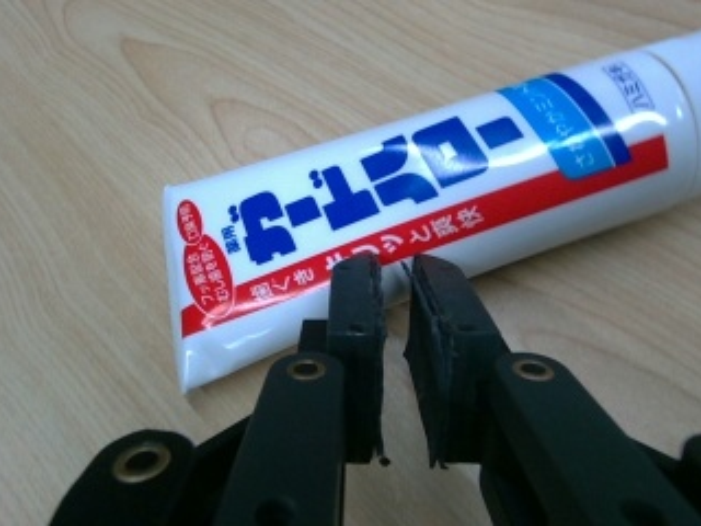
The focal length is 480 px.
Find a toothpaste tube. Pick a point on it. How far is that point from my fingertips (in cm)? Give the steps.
Where the fingertips would meet: at (389, 290), depth ≈ 11.2 cm
Toothpaste tube: at (498, 176), depth ≈ 10.9 cm
Ahead = object depth − fingertip depth = 10.9 − 11.2 = -0.3 cm
Right of the fingertips ≈ 2.5 cm
Down from the fingertips ≈ -2.6 cm
Distance = √(ahead² + right² + down²) = √((-0.3)² + 2.5² + (-2.6)²) = 3.6 cm
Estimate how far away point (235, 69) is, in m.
0.172
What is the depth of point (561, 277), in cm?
12.4
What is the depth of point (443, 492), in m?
0.106
